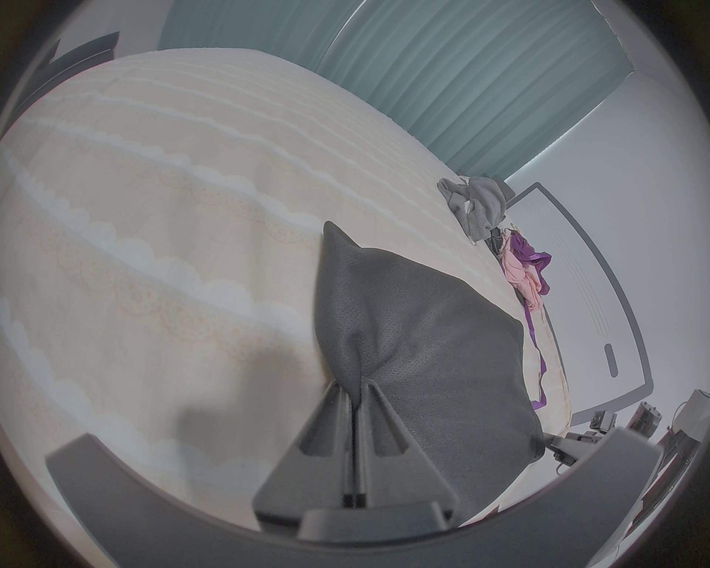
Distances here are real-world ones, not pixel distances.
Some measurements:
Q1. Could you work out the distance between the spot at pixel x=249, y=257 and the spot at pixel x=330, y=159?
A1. About 172 millimetres

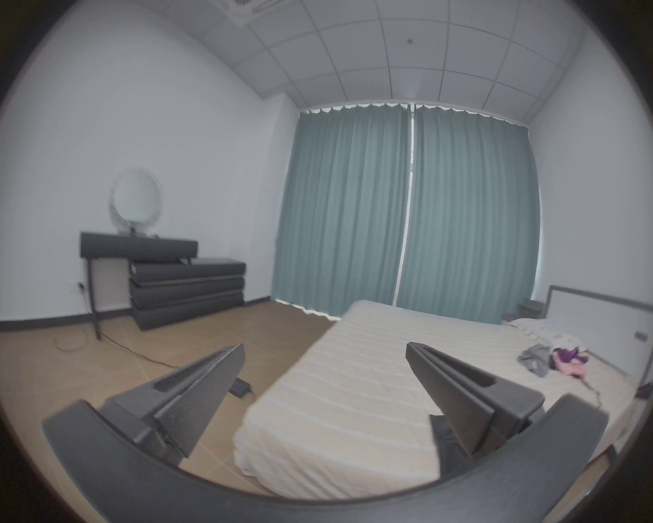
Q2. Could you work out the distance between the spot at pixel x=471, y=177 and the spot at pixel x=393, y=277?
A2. About 1471 millimetres

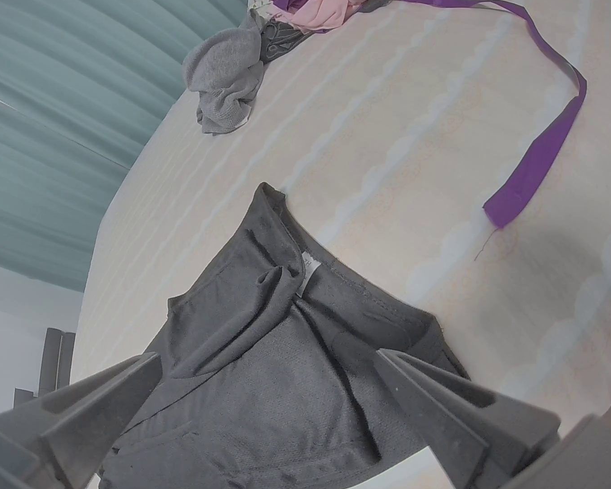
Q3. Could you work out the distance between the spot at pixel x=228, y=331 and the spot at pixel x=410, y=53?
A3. About 314 millimetres

